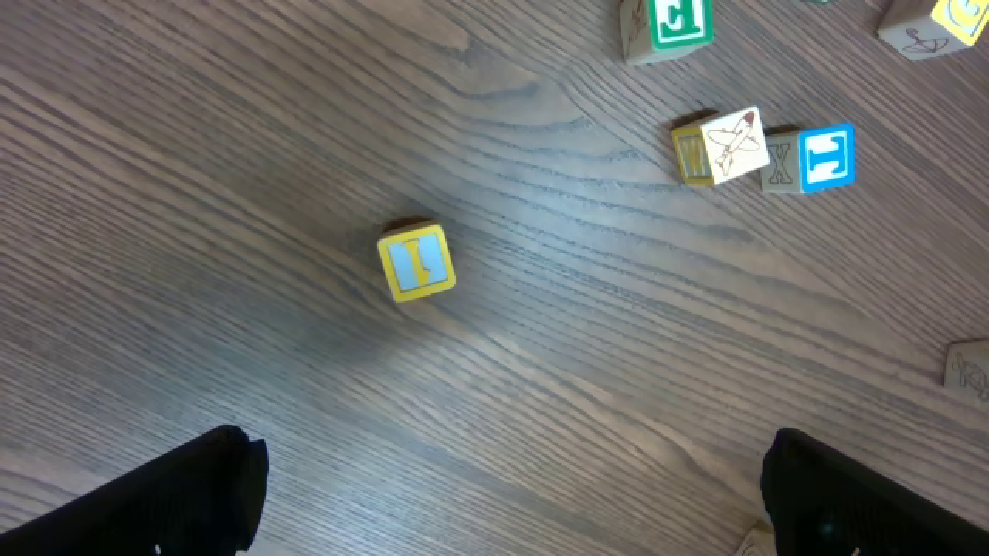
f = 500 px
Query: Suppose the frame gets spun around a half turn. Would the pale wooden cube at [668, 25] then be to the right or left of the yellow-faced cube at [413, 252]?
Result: left
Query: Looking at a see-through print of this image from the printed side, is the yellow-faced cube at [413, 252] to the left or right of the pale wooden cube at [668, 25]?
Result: left
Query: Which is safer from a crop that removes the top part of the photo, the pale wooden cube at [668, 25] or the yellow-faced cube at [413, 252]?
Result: the yellow-faced cube
